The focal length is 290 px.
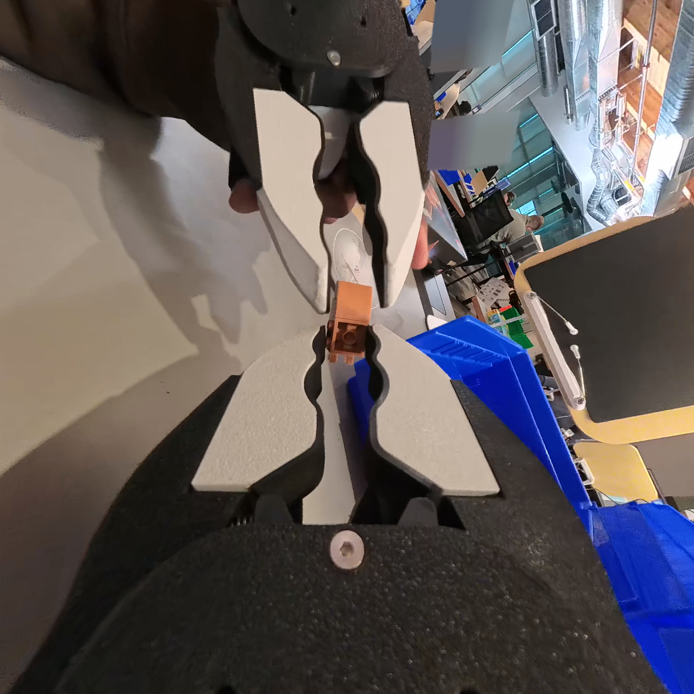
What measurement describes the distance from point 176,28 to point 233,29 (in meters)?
0.090

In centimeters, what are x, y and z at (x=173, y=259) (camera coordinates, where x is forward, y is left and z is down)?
(19.2, 11.5, -5.8)

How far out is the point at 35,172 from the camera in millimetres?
150

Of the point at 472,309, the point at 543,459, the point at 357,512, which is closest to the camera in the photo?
the point at 357,512

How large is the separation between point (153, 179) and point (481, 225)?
4.056 metres

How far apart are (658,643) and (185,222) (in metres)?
0.430

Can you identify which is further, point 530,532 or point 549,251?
point 549,251

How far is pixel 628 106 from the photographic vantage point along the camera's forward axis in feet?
14.906

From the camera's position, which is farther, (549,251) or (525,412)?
(549,251)

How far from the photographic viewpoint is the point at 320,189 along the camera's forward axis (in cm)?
17.3

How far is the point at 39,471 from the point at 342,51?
0.211 m

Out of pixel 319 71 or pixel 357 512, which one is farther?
pixel 357 512

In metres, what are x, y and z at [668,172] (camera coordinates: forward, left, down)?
(3.315, -3.660, -1.981)

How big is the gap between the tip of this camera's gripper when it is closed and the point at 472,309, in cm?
483.5

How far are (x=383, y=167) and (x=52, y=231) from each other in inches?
6.60

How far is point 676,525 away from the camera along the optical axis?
0.312 metres

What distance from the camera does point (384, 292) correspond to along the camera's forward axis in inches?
5.33

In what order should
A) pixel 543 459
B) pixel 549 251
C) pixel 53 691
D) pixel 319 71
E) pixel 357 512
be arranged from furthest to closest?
pixel 549 251 > pixel 543 459 > pixel 357 512 > pixel 319 71 > pixel 53 691

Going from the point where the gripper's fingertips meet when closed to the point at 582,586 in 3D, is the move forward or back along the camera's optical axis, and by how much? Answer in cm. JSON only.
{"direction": "back", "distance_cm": 9.5}

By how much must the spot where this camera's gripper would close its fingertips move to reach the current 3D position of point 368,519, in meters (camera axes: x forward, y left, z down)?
(0.096, -0.018, 0.151)

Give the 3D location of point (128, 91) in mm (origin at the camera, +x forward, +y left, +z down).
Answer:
(193, 145, -169)

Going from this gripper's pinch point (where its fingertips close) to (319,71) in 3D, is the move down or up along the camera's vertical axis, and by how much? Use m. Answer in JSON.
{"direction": "up", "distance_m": 0.108}

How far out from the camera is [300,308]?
0.273 meters

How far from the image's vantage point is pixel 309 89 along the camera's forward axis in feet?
0.421

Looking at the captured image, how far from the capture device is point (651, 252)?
0.472 metres

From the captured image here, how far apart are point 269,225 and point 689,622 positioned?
34.9 cm

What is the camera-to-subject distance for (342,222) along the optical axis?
1.228ft
